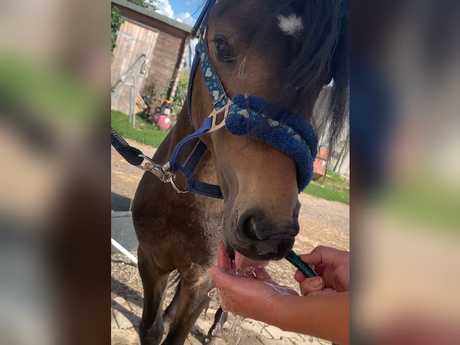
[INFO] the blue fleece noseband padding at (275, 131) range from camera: 797 millimeters
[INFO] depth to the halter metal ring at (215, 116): 889 millimeters
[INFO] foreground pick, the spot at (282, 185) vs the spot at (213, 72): the spot at (282, 185)
